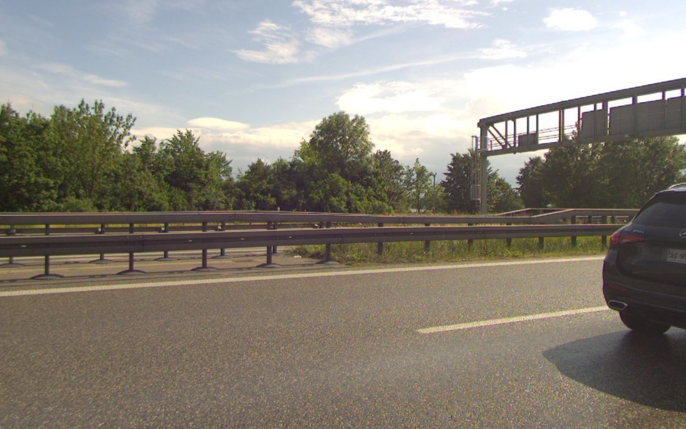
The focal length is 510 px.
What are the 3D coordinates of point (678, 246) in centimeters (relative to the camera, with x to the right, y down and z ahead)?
(286, 25, 460)

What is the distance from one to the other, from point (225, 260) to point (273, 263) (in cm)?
112

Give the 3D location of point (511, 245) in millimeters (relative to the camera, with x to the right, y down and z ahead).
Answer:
(4254, 752, 13391)

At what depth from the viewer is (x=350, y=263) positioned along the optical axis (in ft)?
33.4

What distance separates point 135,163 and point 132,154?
1611 mm

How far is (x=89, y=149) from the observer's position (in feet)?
114

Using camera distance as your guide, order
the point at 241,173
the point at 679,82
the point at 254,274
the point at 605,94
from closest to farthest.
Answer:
the point at 254,274
the point at 679,82
the point at 605,94
the point at 241,173

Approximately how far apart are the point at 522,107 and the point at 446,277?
3282 centimetres

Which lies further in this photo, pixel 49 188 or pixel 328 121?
pixel 328 121

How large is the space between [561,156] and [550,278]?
166 ft

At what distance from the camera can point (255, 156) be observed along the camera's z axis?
3962 cm

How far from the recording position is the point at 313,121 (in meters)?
42.1

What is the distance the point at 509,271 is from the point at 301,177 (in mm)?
30061

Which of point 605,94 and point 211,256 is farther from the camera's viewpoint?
point 605,94

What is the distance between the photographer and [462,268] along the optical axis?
10.1 metres

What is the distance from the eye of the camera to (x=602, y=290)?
5293 millimetres

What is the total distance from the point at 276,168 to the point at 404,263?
29921mm

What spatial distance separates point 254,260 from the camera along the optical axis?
10.3m

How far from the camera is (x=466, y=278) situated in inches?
342

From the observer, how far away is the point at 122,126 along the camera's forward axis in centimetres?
3298

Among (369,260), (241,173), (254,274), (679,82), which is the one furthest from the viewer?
(241,173)

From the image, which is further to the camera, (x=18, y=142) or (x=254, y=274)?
(x=18, y=142)

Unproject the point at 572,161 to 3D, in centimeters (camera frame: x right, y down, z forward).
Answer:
(2295, -519, 5274)
